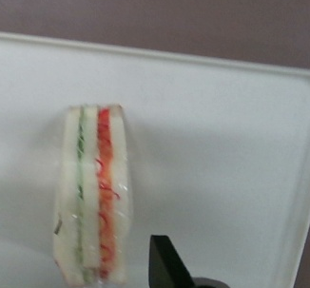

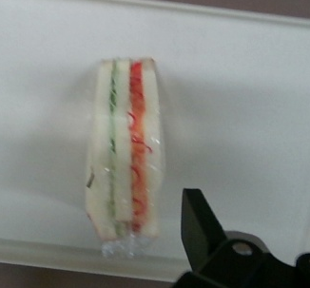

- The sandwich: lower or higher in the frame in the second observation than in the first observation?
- higher
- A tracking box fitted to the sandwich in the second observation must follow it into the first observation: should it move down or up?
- down
